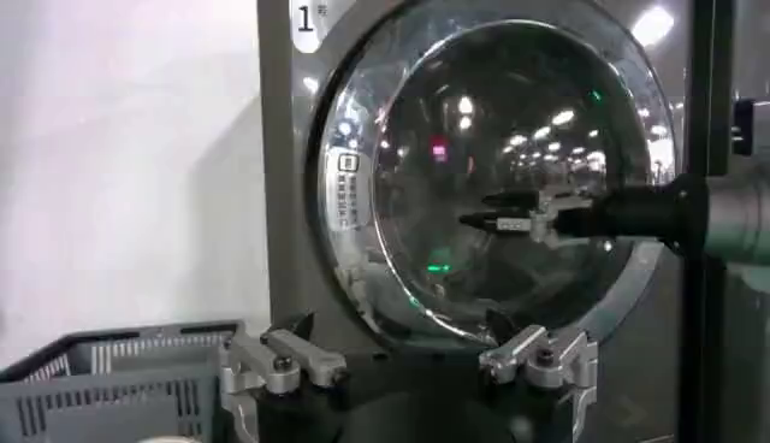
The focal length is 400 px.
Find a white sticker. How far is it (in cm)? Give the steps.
Location: (349, 164)
Opposite edges: (348, 148), (348, 229)
Size in pixels = 229 - 148 = 81 px
Real size ~ 9.7 cm
Distance from the camera = focal length * real size / size in pixels = 400 * 9.7 / 81 = 47.9 cm
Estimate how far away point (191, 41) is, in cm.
112.9
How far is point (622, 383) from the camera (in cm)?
70.4
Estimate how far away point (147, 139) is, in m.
1.120
